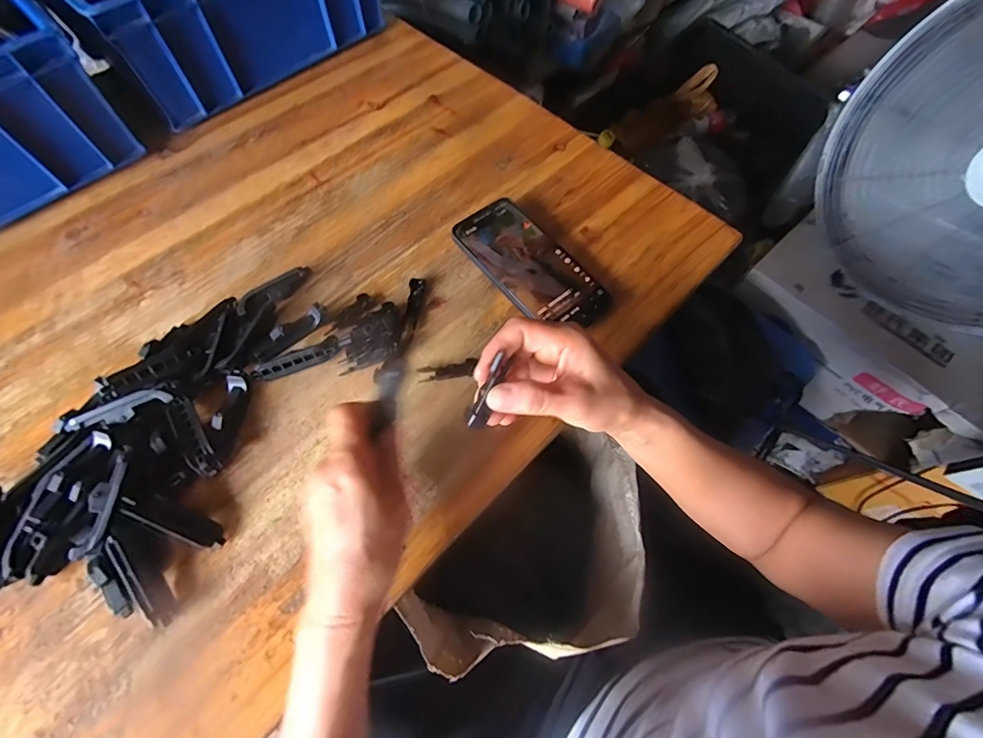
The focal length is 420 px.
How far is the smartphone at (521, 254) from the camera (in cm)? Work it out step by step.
Opposite edges: (476, 212), (589, 325)
True size across the view ≈ 15.5 cm
Apparent size = √((589 − 476)² + (325 − 212)²) = 160 px
Distance from the camera = focal length × true size / apparent size = 420 × 15.5 / 160 = 40.7 cm
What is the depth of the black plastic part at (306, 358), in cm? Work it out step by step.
Opposite edges: (253, 377), (350, 339)
True size across the view ≈ 9.1 cm
Apparent size = √((350 − 253)² + (377 − 339)²) = 104 px
Distance from the camera = focal length × true size / apparent size = 420 × 9.1 / 104 = 36.8 cm
